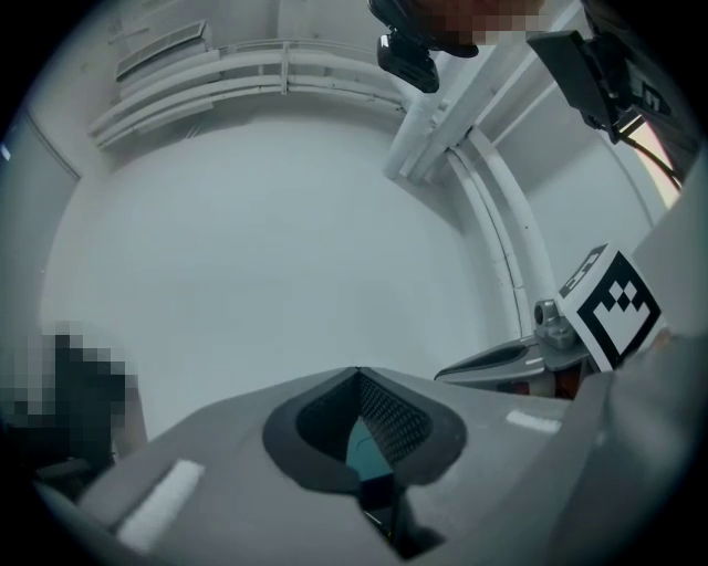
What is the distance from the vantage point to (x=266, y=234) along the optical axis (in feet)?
2.302

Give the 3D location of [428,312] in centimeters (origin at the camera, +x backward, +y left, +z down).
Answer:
(-81.0, -37.6, 14.8)

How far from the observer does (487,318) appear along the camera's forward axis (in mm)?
895

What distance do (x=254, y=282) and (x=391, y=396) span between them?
71.7cm

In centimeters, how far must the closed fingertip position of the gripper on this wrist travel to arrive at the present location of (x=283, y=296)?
62.6

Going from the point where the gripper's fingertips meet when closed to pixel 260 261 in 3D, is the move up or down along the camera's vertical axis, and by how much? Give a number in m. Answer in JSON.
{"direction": "up", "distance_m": 0.149}

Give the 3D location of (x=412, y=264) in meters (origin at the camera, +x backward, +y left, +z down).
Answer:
(-0.856, -0.301, -0.099)

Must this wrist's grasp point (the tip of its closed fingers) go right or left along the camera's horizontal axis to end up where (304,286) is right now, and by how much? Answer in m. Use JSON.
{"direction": "left", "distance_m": 0.222}

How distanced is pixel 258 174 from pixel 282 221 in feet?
1.267

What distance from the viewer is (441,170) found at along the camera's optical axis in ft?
3.293

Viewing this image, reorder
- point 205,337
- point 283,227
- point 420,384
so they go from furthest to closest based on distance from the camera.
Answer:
point 283,227 > point 205,337 > point 420,384

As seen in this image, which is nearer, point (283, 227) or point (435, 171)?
point (283, 227)

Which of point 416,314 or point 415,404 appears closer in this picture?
point 415,404

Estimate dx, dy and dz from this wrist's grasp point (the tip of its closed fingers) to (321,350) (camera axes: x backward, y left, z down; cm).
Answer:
(-53.2, 14.5, 22.1)

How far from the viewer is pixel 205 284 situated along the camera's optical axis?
1.897 feet

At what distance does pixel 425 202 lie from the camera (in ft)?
3.354

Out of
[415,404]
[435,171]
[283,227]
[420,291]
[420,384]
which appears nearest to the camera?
[415,404]

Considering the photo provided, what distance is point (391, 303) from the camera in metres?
0.770

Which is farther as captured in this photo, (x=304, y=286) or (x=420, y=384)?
(x=304, y=286)

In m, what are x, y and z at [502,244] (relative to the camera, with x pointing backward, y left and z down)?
(-0.608, -0.674, -0.177)

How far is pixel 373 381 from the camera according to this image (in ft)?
0.307

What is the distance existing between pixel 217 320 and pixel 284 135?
1252mm

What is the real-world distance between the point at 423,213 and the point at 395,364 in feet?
2.943

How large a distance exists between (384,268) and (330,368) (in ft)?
1.703

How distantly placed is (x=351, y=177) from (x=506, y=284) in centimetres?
101.1

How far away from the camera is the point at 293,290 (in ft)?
2.214

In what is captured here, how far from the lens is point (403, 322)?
2.497 feet
